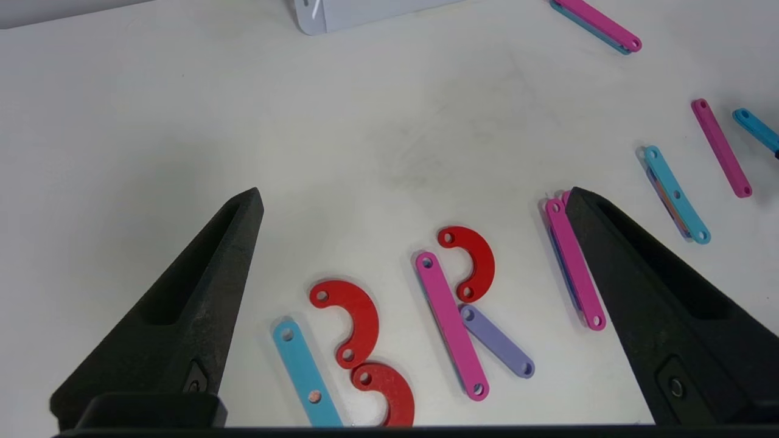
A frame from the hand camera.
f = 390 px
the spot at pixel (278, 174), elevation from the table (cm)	0.0
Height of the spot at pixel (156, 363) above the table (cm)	24.9
